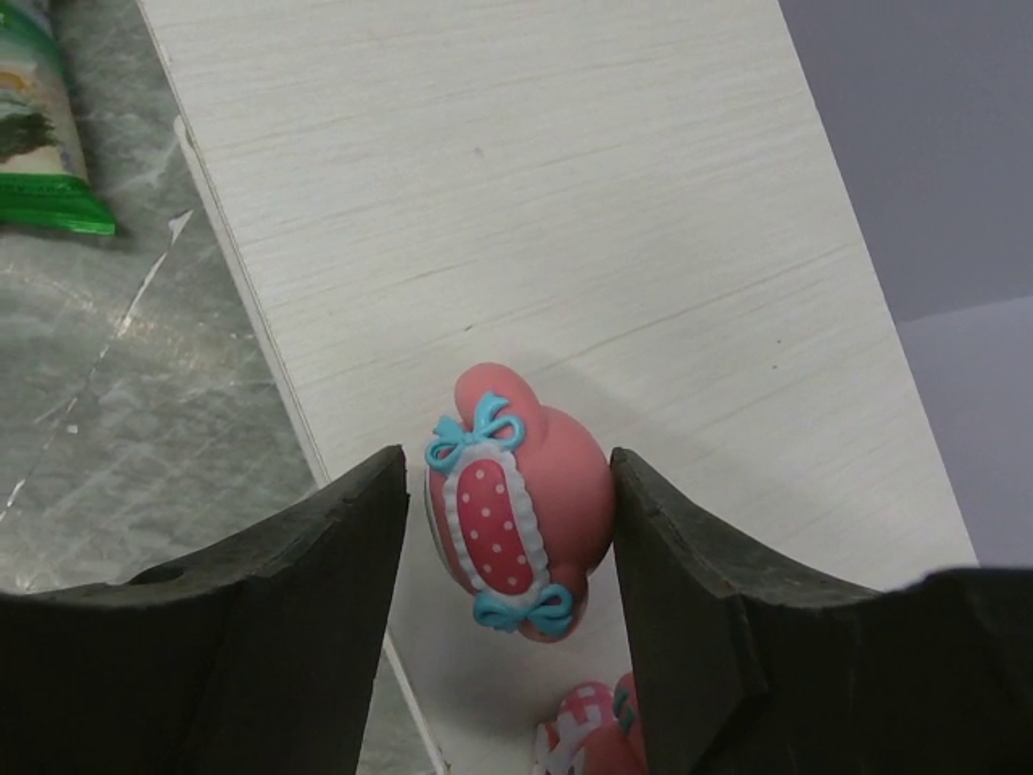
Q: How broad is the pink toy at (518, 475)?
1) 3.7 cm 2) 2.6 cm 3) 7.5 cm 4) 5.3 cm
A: 1)
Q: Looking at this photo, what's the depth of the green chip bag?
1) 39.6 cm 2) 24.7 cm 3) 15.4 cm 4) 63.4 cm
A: 1)
